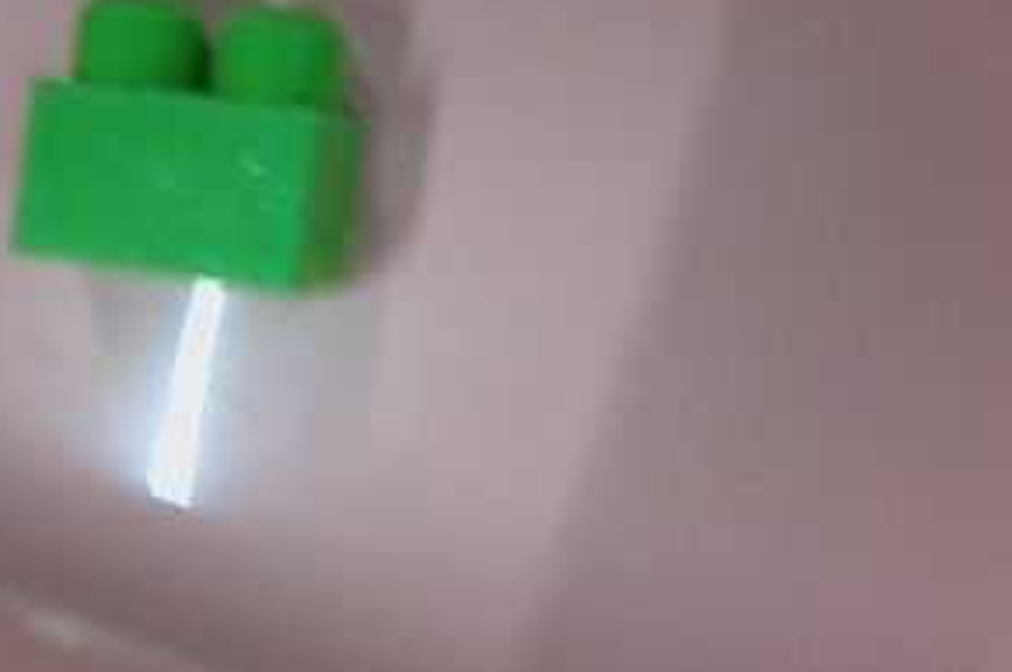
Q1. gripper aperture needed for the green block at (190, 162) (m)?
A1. 0.067 metres

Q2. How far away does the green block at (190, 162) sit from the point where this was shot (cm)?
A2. 32.4 centimetres

